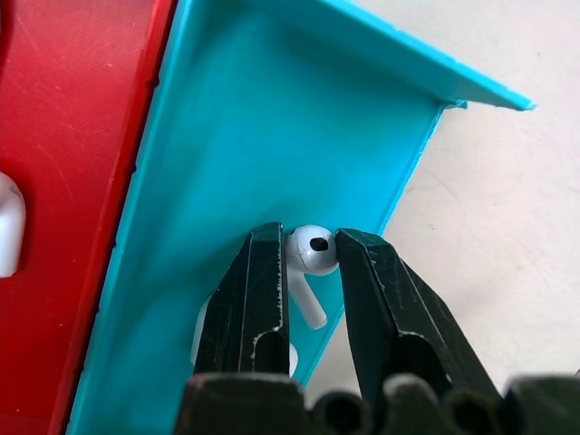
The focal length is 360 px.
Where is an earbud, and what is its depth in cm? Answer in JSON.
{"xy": [311, 255], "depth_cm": 9.6}
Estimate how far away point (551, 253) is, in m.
0.135
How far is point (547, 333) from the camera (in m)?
0.149
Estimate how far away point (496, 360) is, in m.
0.149
